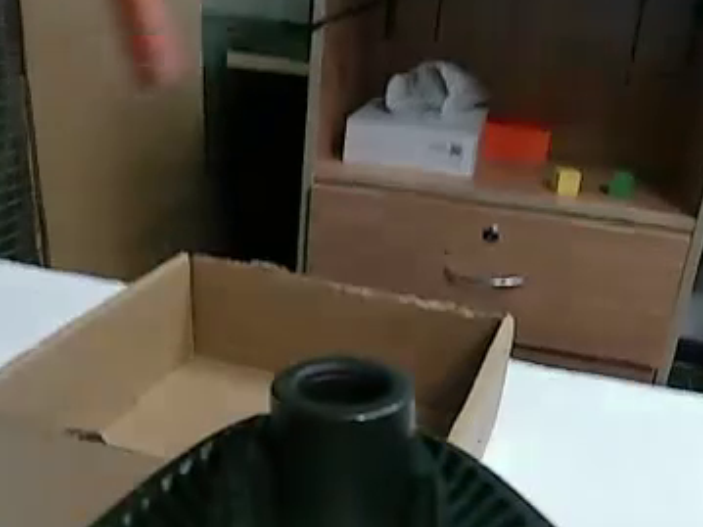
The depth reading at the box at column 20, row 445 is 0.269 m.
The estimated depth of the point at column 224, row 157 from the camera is 1.651 m.
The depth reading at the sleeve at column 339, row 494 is 0.120 m.
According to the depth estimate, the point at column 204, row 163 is 1.583 m from the camera.
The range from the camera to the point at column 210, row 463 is 0.120 m.
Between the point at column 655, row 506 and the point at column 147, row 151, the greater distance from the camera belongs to the point at column 147, row 151.
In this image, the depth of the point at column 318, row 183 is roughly 1.212 m.
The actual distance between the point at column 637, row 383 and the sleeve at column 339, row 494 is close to 1.147 m.
